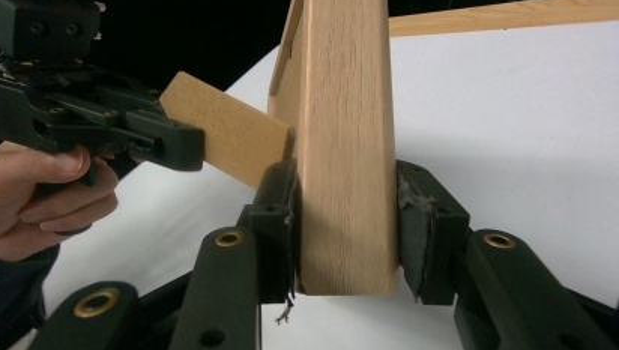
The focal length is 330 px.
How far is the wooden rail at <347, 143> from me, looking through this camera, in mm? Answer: Roughly 91 millimetres from the viewpoint.
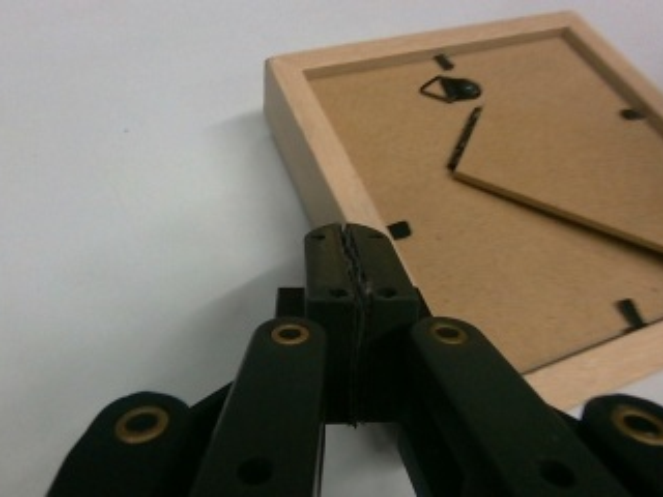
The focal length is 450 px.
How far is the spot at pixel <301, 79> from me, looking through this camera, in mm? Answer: Roughly 139 millimetres from the viewpoint.
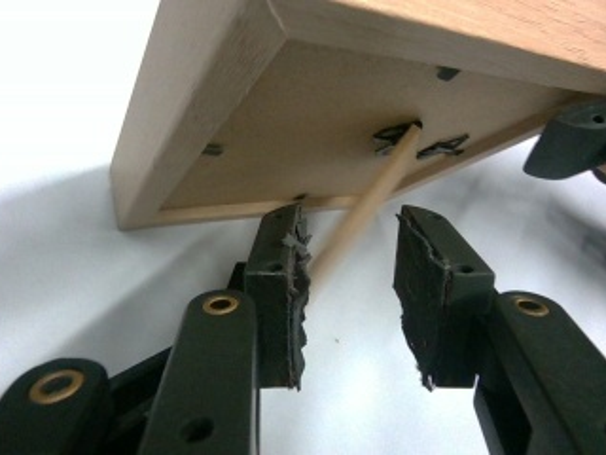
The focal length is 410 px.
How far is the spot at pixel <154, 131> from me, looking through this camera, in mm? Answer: Roughly 104 millimetres from the viewpoint.
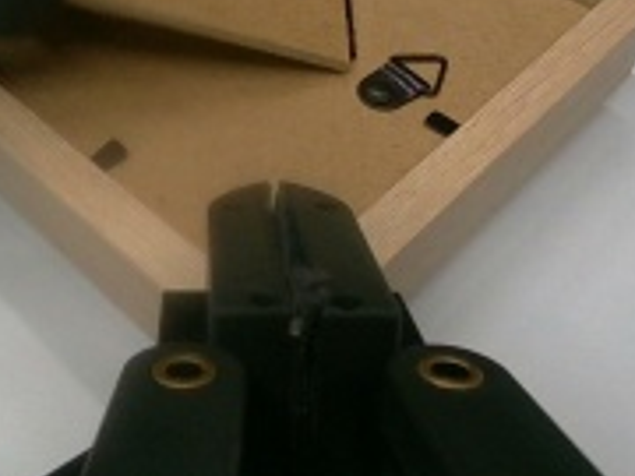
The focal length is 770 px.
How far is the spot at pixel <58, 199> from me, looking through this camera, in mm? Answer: Roughly 127 millimetres from the viewpoint.
